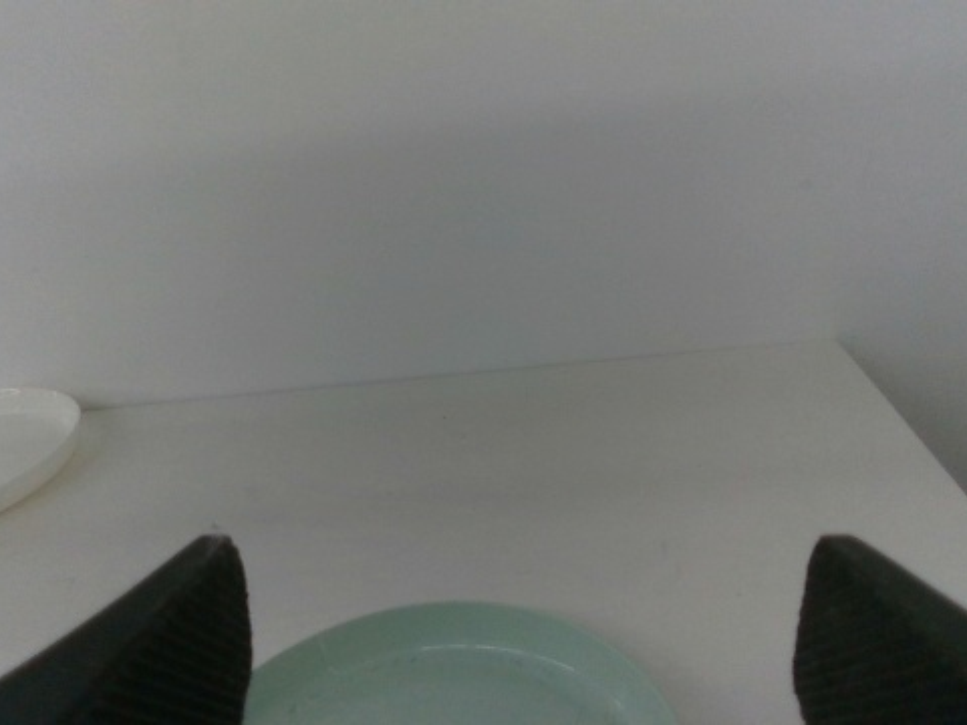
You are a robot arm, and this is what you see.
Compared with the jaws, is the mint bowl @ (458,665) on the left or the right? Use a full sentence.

From the hand's current position, the mint bowl @ (458,665) is to the left.

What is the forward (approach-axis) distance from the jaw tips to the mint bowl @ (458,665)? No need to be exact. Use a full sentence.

The forward distance from the fingertips along the gripper's pointing direction to the mint bowl @ (458,665) is 0.21 meters.

